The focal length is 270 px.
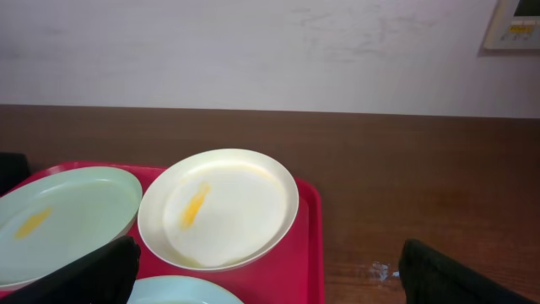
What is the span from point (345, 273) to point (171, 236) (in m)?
0.190

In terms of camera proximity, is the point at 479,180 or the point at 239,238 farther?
the point at 479,180

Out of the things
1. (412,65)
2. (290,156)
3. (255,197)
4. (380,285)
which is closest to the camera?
(380,285)

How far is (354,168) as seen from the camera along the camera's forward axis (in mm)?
433

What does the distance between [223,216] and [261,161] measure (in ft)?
0.308

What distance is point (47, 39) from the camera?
601 millimetres

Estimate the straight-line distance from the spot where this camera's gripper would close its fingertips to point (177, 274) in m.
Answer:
0.219

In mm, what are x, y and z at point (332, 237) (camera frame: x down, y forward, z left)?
(100, 315, -74)

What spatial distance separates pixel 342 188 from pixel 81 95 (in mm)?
654

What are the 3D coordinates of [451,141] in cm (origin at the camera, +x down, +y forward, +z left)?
(-1.7, 50.2, -34.1)

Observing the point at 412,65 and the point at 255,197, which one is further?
the point at 412,65

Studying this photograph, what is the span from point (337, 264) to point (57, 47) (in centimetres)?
72.5

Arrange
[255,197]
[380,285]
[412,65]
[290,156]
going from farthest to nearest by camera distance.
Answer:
[412,65] > [290,156] > [255,197] > [380,285]

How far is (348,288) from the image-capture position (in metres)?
0.261

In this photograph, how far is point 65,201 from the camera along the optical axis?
0.364 m

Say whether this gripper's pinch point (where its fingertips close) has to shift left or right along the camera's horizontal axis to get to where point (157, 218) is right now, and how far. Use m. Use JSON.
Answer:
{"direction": "left", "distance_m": 0.128}

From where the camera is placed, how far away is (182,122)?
58.3 centimetres

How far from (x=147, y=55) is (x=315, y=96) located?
382mm

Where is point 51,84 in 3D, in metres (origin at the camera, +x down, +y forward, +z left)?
(-0.160, 0.657, 0.523)

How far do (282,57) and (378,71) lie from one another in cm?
20.2

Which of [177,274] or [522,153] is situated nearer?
[177,274]

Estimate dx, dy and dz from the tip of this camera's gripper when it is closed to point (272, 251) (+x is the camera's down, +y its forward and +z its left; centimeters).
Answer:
(7.4, 20.3, -0.5)

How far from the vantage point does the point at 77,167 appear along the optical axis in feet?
1.383

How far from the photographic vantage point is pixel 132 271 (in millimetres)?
92

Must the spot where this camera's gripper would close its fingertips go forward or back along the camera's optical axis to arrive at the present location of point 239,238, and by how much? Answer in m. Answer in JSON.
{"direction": "forward", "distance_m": 0.208}

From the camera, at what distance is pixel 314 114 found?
0.613m

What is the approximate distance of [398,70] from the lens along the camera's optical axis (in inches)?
22.11
